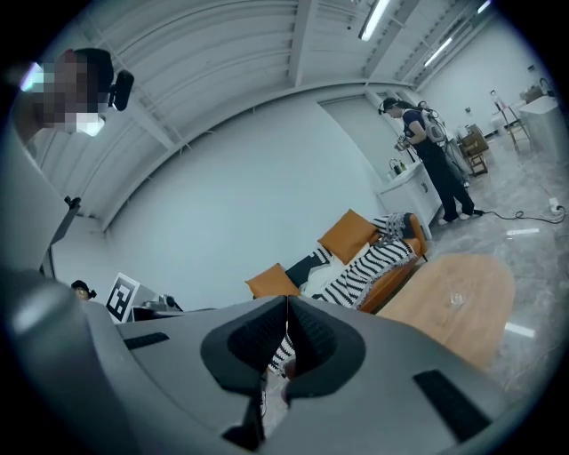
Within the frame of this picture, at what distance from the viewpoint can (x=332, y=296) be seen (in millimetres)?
995

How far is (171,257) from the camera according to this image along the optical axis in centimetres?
135.5

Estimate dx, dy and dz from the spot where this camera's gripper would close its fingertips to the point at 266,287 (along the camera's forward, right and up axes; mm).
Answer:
(1116, -202, -499)

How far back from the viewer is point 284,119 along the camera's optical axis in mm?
1629

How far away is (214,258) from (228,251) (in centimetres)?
17.9

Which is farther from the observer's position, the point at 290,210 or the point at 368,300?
the point at 290,210

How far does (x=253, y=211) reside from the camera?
148.9 cm

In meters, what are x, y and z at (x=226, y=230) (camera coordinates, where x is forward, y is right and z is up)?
(1.446, -0.700, -0.009)

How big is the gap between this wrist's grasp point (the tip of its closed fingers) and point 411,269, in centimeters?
134.1

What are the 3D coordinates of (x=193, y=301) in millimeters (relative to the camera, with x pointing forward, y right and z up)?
(1328, -1153, -876)

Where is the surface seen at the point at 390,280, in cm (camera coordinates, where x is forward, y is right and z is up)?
(82.4, 76.0, -37.5)

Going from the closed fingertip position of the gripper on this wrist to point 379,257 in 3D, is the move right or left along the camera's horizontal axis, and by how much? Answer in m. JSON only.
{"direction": "right", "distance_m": 0.803}

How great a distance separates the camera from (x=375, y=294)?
31.87 inches

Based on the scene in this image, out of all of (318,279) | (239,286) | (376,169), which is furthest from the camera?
(376,169)

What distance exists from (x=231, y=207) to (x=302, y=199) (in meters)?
0.83

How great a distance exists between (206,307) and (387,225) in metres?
2.19

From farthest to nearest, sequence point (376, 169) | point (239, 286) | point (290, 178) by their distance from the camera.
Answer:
1. point (376, 169)
2. point (290, 178)
3. point (239, 286)

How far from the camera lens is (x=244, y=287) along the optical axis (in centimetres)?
140.9

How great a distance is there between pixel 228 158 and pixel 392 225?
6.523 ft

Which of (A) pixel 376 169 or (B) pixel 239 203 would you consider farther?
(A) pixel 376 169

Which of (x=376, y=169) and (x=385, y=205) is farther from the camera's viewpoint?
(x=376, y=169)

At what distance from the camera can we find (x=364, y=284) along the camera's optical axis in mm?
880

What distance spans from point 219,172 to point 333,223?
1534 millimetres

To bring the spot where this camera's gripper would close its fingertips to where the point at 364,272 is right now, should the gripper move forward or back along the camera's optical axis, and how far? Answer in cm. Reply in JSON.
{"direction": "forward", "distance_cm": 88.4}

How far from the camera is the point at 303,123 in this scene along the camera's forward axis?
165.0 cm

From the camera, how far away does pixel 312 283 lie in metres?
1.26

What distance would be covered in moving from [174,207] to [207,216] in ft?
1.69
